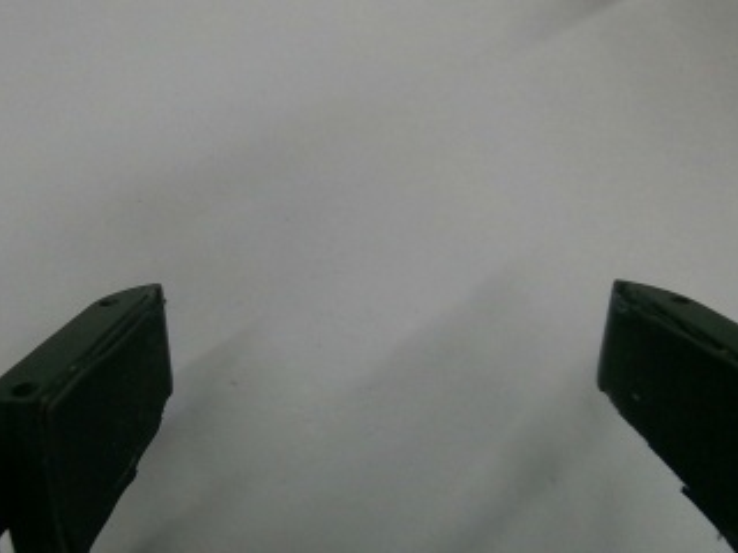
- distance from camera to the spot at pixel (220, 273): 5 inches
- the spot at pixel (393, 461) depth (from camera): 4 inches
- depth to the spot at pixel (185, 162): 5 inches
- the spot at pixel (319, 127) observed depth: 6 inches
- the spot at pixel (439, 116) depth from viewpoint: 6 inches
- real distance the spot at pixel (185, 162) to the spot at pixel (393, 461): 4 inches
